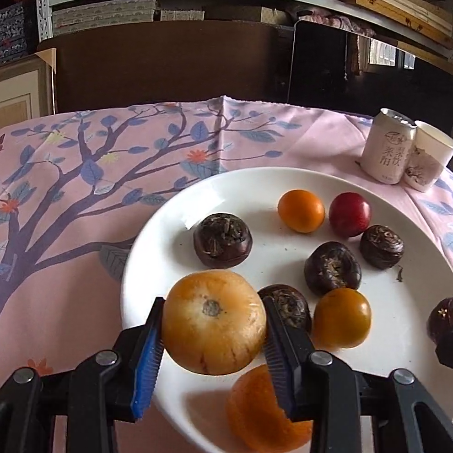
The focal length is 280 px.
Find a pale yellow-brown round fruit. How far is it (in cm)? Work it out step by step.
Position in the image: (215, 320)
Edge pixels: (162, 322), (266, 322)
Apparent size = 266 - 162 = 104 px
True size ≈ 3.8 cm
Depth = focal length * true size / apparent size = 280 * 3.8 / 104 = 10.2 cm
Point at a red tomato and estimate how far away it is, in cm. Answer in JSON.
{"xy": [349, 213], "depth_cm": 21.4}
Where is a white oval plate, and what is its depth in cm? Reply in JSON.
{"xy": [189, 398], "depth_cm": 12.7}
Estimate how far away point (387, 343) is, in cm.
16.0
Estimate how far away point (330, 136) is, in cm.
39.9
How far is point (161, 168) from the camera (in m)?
0.31
